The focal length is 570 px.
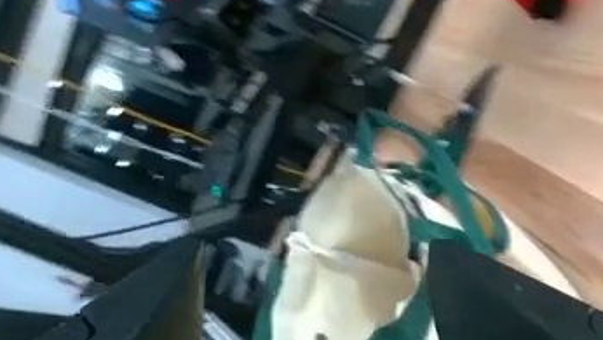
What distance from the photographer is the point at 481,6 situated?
0.612 metres

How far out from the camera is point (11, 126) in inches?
130.95

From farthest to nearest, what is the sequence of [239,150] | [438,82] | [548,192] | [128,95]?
[128,95]
[239,150]
[438,82]
[548,192]

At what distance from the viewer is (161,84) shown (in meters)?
3.525

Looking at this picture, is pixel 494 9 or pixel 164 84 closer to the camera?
pixel 494 9

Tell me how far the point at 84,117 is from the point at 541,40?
3356 millimetres

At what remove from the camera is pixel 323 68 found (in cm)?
74.9

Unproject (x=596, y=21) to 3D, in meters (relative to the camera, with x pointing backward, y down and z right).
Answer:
(-0.429, -0.110, 0.219)

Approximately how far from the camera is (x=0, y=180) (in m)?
3.290

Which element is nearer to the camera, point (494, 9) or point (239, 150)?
point (494, 9)

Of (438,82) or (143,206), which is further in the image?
(143,206)

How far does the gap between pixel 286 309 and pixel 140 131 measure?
3.339 m

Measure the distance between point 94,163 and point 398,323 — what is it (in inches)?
138.86

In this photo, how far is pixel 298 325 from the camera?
364mm

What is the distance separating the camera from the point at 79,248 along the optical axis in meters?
0.754

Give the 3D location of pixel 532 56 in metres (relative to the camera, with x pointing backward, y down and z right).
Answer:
(-0.487, -0.096, 0.195)

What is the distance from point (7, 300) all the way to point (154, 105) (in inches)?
57.48

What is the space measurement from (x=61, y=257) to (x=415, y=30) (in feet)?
1.837

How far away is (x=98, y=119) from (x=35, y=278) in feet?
3.460

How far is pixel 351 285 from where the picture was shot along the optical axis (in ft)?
1.331

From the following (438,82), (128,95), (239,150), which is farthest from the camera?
(128,95)

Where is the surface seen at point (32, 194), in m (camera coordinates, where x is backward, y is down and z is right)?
(-3.353, 0.148, -1.641)

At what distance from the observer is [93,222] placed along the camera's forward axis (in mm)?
3479
